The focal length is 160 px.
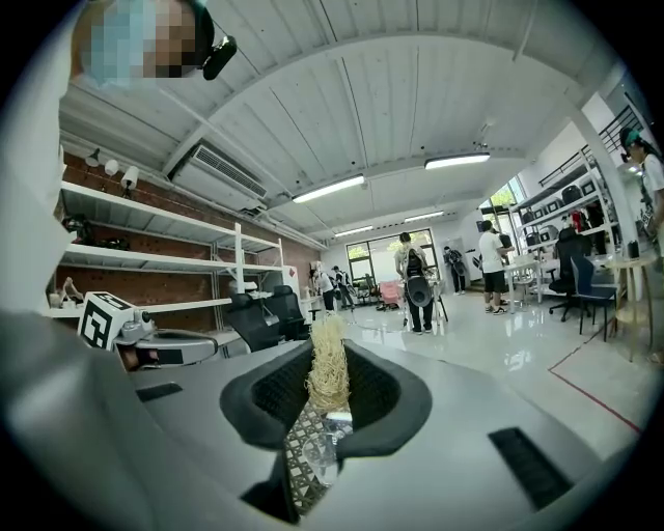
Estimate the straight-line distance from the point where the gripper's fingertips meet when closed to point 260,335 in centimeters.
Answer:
169.4

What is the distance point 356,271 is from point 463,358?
4.41 m

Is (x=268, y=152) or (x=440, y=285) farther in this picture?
(x=440, y=285)

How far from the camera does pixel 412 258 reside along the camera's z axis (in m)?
2.22

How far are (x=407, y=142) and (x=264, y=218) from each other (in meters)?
2.88

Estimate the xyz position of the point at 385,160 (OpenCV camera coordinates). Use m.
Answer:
(0.923, -1.695, 2.256)

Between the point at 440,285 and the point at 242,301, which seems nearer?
the point at 242,301

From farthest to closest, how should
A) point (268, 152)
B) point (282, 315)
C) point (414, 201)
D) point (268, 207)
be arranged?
point (414, 201), point (268, 207), point (282, 315), point (268, 152)

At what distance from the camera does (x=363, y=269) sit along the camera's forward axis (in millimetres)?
5536

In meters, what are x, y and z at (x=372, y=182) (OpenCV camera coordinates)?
(0.845, -1.573, 2.819)

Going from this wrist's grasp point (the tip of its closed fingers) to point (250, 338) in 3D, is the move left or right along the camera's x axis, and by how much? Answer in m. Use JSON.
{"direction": "left", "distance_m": 0.745}

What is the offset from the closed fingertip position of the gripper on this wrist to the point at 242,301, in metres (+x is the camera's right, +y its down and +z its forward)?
(-0.959, 0.380, 1.465)

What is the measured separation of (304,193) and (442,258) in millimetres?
5099

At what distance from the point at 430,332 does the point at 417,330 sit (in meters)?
0.21

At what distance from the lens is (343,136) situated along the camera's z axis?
174.3 centimetres

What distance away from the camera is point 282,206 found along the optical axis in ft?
10.89

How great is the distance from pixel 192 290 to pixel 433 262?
21.487ft

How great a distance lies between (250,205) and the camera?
8.096 ft

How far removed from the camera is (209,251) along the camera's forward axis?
1.98 meters

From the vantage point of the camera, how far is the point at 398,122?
1529 millimetres

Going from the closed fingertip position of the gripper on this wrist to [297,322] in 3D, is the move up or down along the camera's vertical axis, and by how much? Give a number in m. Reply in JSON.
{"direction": "down", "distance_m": 0.646}

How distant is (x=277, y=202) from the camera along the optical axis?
2.92 m

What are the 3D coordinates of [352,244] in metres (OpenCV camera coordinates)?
(0.813, -0.651, 5.630)

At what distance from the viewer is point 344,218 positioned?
4.40 meters

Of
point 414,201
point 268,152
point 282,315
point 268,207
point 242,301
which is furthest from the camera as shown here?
point 414,201

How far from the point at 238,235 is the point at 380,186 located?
9.152ft

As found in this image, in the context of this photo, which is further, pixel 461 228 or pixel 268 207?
pixel 461 228
